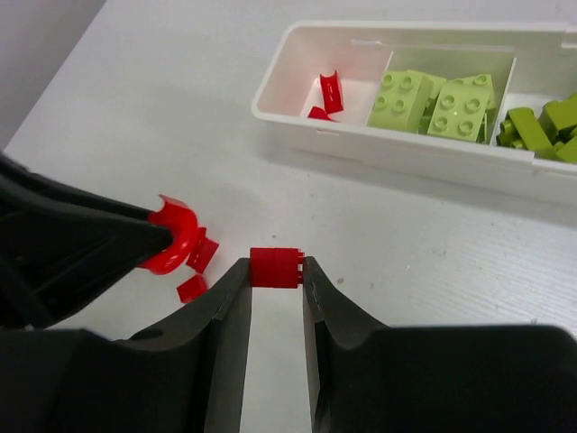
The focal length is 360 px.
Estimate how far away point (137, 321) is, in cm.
33.2
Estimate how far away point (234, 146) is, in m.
0.359
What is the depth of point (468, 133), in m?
0.232
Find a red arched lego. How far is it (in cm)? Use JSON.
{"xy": [275, 266], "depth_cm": 13.8}
